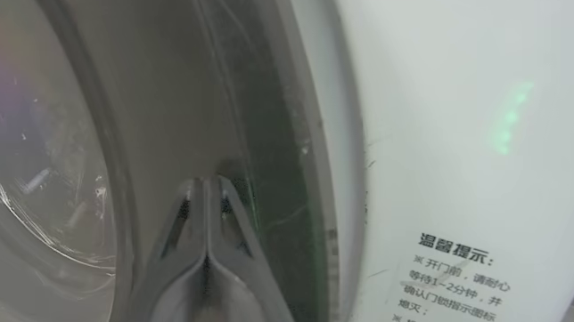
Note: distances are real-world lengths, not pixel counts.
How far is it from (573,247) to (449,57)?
0.062 metres

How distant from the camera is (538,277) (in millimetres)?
146

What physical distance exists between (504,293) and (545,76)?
0.066 meters

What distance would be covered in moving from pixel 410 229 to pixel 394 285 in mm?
23

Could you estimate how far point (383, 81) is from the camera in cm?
14.2

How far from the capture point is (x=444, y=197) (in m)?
0.147

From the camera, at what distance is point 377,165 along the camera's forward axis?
153 mm

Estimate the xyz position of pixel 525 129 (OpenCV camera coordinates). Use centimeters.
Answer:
(6.3, -0.9, 13.4)

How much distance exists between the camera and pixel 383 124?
0.483ft

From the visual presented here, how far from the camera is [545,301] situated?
14.8cm

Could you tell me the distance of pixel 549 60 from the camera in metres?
0.126

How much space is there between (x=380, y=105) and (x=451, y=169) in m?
0.027

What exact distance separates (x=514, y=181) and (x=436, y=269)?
38 mm

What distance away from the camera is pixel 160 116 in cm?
11.9

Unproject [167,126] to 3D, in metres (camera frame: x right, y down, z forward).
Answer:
(-0.033, -0.009, 0.120)

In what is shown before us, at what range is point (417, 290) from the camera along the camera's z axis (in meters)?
0.163

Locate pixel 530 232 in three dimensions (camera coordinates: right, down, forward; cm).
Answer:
(6.7, 2.0, 14.3)
